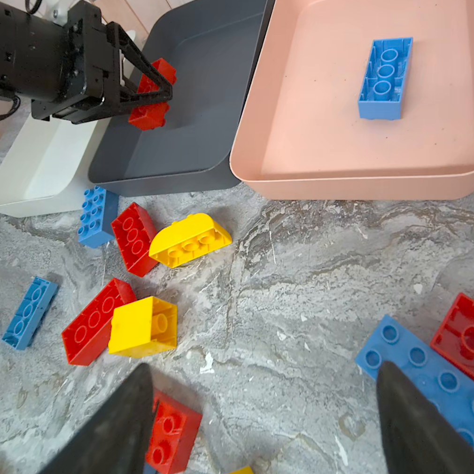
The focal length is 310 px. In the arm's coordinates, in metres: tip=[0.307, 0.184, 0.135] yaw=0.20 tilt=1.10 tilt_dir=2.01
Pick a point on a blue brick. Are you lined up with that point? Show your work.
Blue brick: at (465, 403)
Spot straight below the gripper: (347, 397)
Gap right in the image ~ 0.060 m
Gap up in the image ~ -0.004 m
Image right, in the arm's axes = (cos(yaw), sin(yaw)) = (cos(0.20), sin(0.20)) = (0.980, 0.199)
Image up, in the arm's axes = (-sin(yaw), cos(yaw)) = (-0.199, 0.980)
Move = gap right * image right + gap up * image up = 0.060 * (0.980, 0.199) + (-0.004) * (-0.199, 0.980) = (0.060, 0.008) m
New position = tip + move = (0.307, 0.184) + (0.060, 0.008) = (0.367, 0.192) m
Distance to move = sqrt(0.060**2 + 0.008**2) = 0.061 m
Lined up (within 0.02 m)? 0.061 >= 0.02, so no
